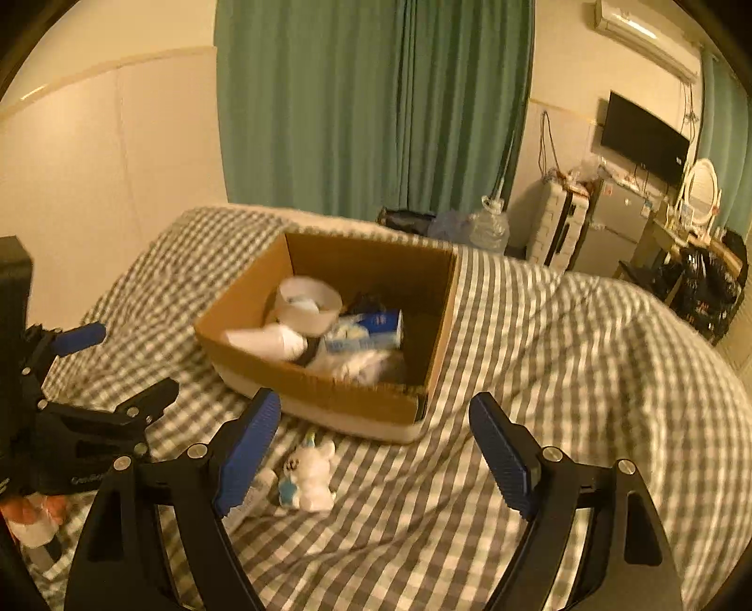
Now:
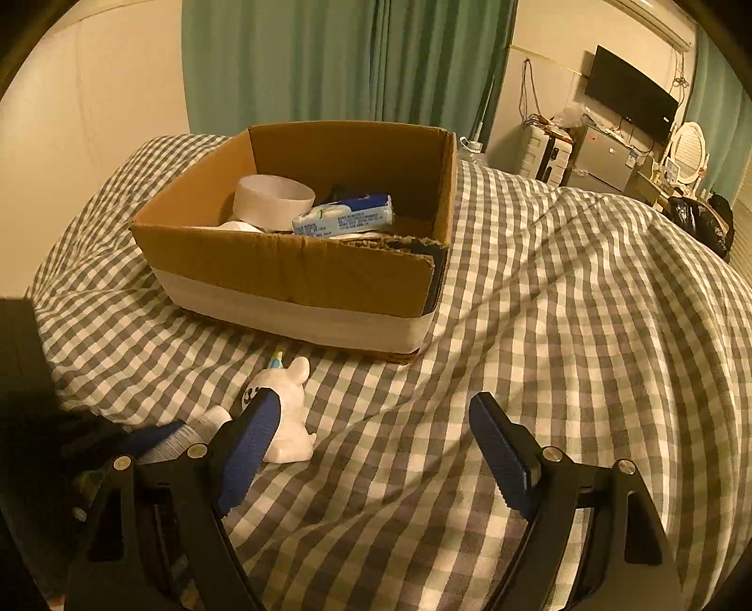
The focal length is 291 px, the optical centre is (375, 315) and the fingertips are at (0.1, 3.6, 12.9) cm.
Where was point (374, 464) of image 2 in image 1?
[376, 517]
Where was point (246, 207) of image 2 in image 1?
[286, 312]
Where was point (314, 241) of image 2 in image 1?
[341, 383]
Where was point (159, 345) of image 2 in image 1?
[214, 416]
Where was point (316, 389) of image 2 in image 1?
[338, 461]
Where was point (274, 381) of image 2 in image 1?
[310, 456]
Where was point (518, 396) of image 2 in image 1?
[483, 479]
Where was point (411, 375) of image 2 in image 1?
[409, 455]
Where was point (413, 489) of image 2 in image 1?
[400, 536]
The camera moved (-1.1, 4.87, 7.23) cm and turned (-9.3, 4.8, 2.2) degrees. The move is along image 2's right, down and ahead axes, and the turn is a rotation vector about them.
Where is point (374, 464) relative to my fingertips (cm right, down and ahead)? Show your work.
In image 1: (376, 517)
Lens distortion: too large to triangulate
Depth by eye ≈ 15.5 cm
Right of the camera ≈ 0.0 cm
Down from the camera ≈ 8.7 cm
Offset = (right, down, depth) - fingertips = (0.0, 8.7, 15.5) - (0.1, 3.6, 12.9) = (-0.1, 5.1, 2.6) cm
Between the fingers? no
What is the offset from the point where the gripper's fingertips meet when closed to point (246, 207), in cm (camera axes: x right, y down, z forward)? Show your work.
In image 1: (286, 312)
Lens distortion: too large to triangulate
Depth by eye ≈ 22.7 cm
Right of the camera ≈ -11.4 cm
Down from the camera ≈ -9.5 cm
Offset = (right, down, depth) - fingertips = (-11.4, -9.5, 22.7) - (0.1, 3.6, 12.9) = (-11.5, -13.1, 9.8) cm
Between the fingers? no
